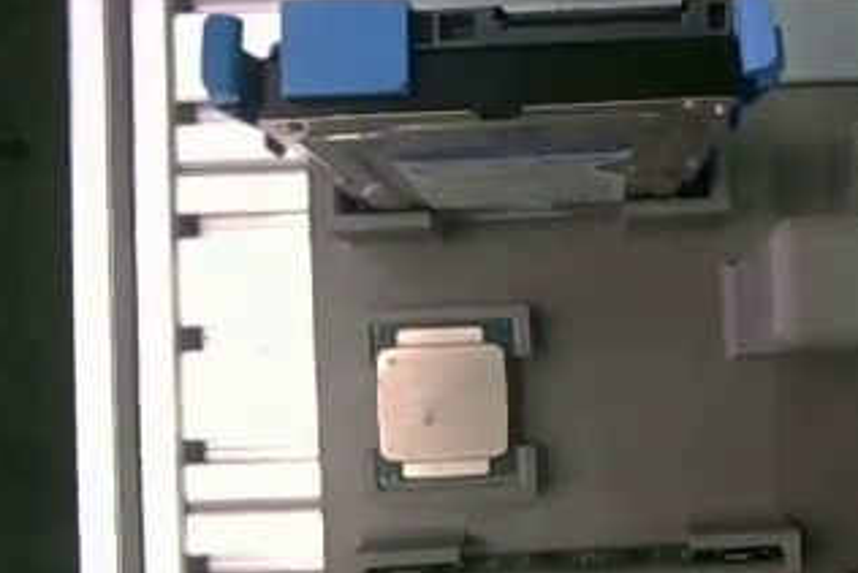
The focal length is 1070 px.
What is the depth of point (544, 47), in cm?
22.3
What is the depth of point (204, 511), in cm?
37.6
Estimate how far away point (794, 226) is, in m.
0.234
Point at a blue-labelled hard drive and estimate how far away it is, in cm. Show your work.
Location: (446, 112)
Opposite edges: (227, 110), (753, 102)
Size in pixels = √((753 − 227)² + (110 − 102)²) = 526 px
Real size ≈ 11.1 cm
Distance from the camera = focal length × real size / size in pixels = 1070 × 11.1 / 526 = 22.6 cm
